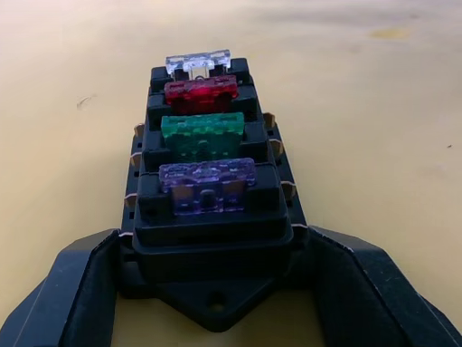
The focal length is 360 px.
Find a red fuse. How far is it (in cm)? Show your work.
Position in the image: (199, 96)
Endpoints: (165, 100), (237, 92)
Apparent span = √((237 − 165)² + (100 − 92)²) = 72 px
Actual span ≈ 2.4 cm
Distance = focal length × actual span ÷ apparent span = 360 × 2.4 ÷ 72 = 12.0 cm
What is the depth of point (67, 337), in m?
0.058
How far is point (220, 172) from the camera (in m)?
0.087
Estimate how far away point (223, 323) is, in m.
0.086
